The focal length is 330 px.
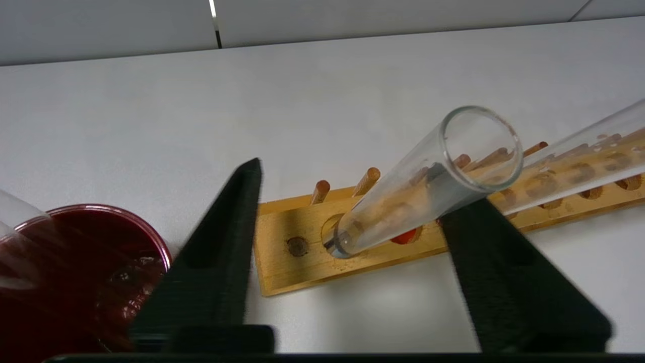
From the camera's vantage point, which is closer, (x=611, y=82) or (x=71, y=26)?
(x=71, y=26)

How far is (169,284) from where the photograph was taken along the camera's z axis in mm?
74

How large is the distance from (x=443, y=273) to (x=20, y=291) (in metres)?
0.250

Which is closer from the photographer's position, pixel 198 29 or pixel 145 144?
pixel 145 144

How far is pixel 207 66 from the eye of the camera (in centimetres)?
28.8

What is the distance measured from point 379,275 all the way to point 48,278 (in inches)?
7.69

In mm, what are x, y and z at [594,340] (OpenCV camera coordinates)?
(56, 33, 66)

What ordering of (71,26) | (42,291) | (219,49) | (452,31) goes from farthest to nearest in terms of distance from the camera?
(452,31), (219,49), (71,26), (42,291)

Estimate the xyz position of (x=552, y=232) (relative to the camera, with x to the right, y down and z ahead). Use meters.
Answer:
(0.197, 0.045, 0.272)

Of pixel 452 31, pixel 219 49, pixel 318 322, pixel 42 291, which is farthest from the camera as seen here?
pixel 452 31

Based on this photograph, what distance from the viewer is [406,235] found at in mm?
158

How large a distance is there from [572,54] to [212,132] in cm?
39.5

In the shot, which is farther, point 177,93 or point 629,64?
point 629,64

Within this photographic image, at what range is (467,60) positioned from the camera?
0.333 meters

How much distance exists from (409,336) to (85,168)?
0.265m

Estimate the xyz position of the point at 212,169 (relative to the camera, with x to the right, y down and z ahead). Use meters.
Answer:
(-0.083, -0.007, 0.253)

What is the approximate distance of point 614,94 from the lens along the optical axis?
345mm

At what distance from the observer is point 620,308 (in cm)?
25.4

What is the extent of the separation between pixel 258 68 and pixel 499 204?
0.736ft

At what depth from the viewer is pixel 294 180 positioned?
25.8 centimetres

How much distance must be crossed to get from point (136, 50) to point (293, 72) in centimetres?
13.7

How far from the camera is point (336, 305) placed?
22.8 cm

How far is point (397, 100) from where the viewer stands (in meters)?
0.302
